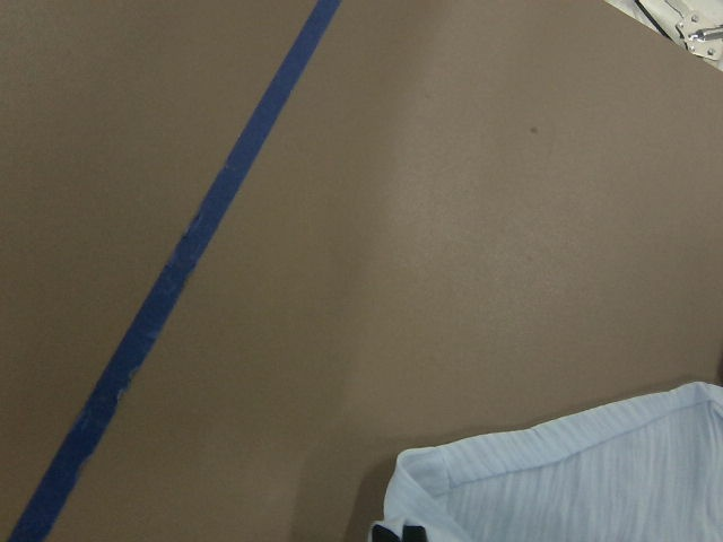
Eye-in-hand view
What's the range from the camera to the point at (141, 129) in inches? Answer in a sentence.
It's 8.2 inches away.
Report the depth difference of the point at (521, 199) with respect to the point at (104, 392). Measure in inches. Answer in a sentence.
Depth difference is 3.0 inches.
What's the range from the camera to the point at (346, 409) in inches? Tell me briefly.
Around 7.8 inches.
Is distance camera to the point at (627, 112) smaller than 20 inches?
Yep
